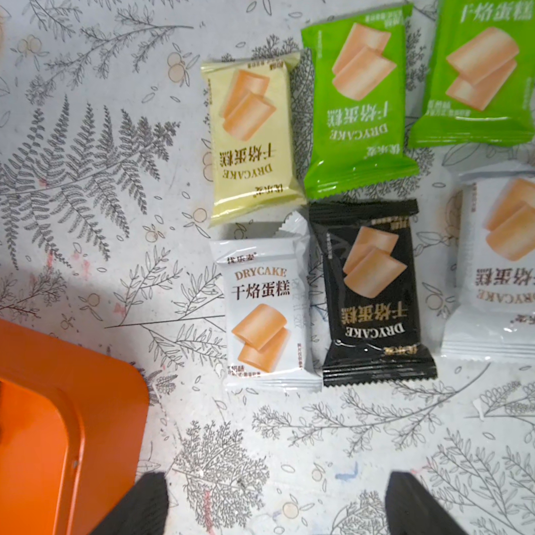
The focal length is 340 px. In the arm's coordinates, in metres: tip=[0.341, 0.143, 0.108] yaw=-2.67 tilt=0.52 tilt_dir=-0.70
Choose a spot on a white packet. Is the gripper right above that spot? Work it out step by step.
White packet: at (262, 267)
Going straight down, the gripper lands at: (314, 399)
Error right in the picture ≈ -0.026 m
Error up in the picture ≈ 0.068 m
Picture right, in the arm's axes = (cos(yaw), sin(yaw)) = (cos(-2.67), sin(-2.67)) = (-0.891, -0.454)
Picture up, in the arm's axes = (-sin(yaw), cos(yaw)) = (0.454, -0.891)
Move = error right × picture right + error up × picture up = -0.026 × (-0.891, -0.454) + 0.068 × (0.454, -0.891) = (0.054, -0.049) m
New position = tip + move = (0.341, 0.143) + (0.054, -0.049) = (0.395, 0.094) m
Length of the move = √(0.054² + (-0.049)²) = 0.073 m
Lined up (within 0.02 m)? 0.073 ≥ 0.02, so no
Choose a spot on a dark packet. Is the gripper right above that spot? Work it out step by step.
Dark packet: at (362, 233)
Going straight down, the gripper lands at: (314, 399)
Error right in the picture ≈ 0.025 m
Error up in the picture ≈ 0.083 m
Picture right, in the arm's axes = (cos(yaw), sin(yaw)) = (cos(-2.67), sin(-2.67)) = (-0.891, -0.454)
Picture up, in the arm's axes = (-sin(yaw), cos(yaw)) = (0.454, -0.891)
Move = error right × picture right + error up × picture up = 0.025 × (-0.891, -0.454) + 0.083 × (0.454, -0.891) = (0.015, -0.085) m
New position = tip + move = (0.341, 0.143) + (0.015, -0.085) = (0.356, 0.058) m
Length of the move = √(0.015² + (-0.085)²) = 0.086 m
Lined up (within 0.02 m)? 0.086 ≥ 0.02, so no
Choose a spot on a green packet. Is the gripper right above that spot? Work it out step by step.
Green packet: at (488, 40)
Going straight down, the gripper lands at: (314, 399)
Error right in the picture ≈ 0.080 m
Error up in the picture ≈ 0.160 m
Picture right, in the arm's axes = (cos(yaw), sin(yaw)) = (cos(-2.67), sin(-2.67)) = (-0.891, -0.454)
Picture up, in the arm's axes = (-sin(yaw), cos(yaw)) = (0.454, -0.891)
Move = error right × picture right + error up × picture up = 0.080 × (-0.891, -0.454) + 0.160 × (0.454, -0.891) = (0.001, -0.179) m
New position = tip + move = (0.341, 0.143) + (0.001, -0.179) = (0.342, -0.036) m
Length of the move = √(0.001² + (-0.179)²) = 0.179 m
Lined up (within 0.02 m)? 0.179 ≥ 0.02, so no
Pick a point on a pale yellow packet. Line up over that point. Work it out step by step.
Pale yellow packet: at (249, 88)
Going straight down, the gripper lands at: (314, 399)
Error right in the picture ≈ -0.032 m
Error up in the picture ≈ 0.153 m
Picture right, in the arm's axes = (cos(yaw), sin(yaw)) = (cos(-2.67), sin(-2.67)) = (-0.891, -0.454)
Picture up, in the arm's axes = (-sin(yaw), cos(yaw)) = (0.454, -0.891)
Move = error right × picture right + error up × picture up = -0.032 × (-0.891, -0.454) + 0.153 × (0.454, -0.891) = (0.098, -0.122) m
New position = tip + move = (0.341, 0.143) + (0.098, -0.122) = (0.439, 0.021) m
Length of the move = √(0.098² + (-0.122)²) = 0.156 m
Lined up to begin with (within 0.02 m)? 0.156 ≥ 0.02, so no
